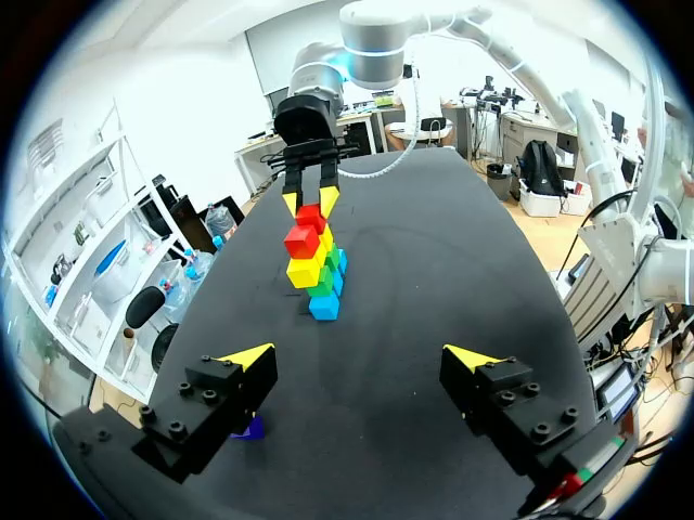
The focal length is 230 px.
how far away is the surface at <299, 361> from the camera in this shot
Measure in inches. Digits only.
10.7
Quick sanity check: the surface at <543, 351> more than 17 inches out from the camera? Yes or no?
No
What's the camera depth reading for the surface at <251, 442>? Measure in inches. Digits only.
7.5
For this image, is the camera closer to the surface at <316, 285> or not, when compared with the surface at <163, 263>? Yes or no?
Yes
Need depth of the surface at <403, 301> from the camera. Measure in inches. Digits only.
12.1
